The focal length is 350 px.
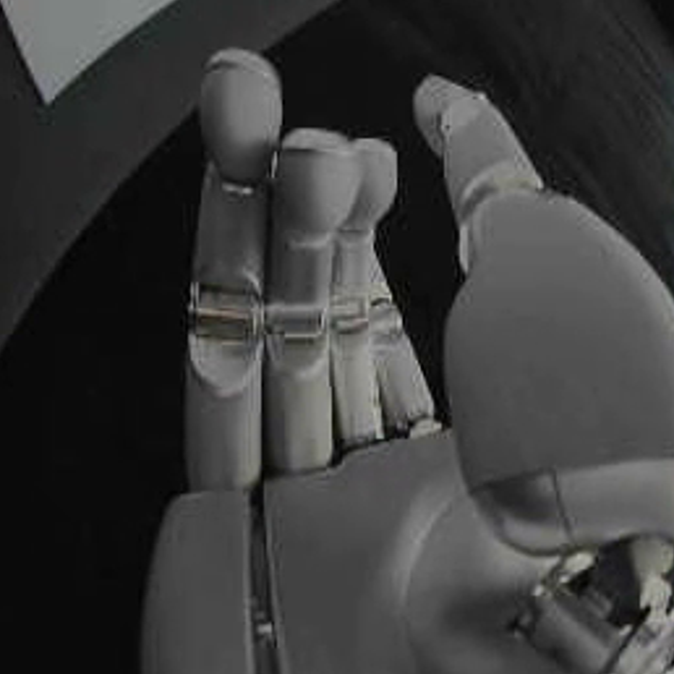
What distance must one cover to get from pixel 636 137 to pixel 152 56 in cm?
159.0

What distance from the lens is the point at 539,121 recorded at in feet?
2.631

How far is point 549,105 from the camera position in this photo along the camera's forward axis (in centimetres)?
82.2

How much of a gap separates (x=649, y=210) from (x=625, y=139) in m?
0.246

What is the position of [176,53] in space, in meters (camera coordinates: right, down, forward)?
(-0.116, -0.137, 0.194)

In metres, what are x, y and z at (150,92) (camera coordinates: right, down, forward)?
(-0.134, -0.118, 0.202)

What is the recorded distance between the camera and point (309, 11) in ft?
0.921

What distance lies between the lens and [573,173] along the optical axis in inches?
32.19

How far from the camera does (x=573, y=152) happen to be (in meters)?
0.828

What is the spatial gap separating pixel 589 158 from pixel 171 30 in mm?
1161

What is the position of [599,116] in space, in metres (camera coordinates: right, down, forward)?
(0.917, -0.605, 0.894)

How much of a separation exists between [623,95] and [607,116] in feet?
0.798

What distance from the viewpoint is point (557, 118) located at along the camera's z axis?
32.58 inches

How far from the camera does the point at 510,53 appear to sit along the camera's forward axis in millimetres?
802

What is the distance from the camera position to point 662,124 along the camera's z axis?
105.0cm

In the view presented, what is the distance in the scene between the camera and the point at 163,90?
21.1 cm
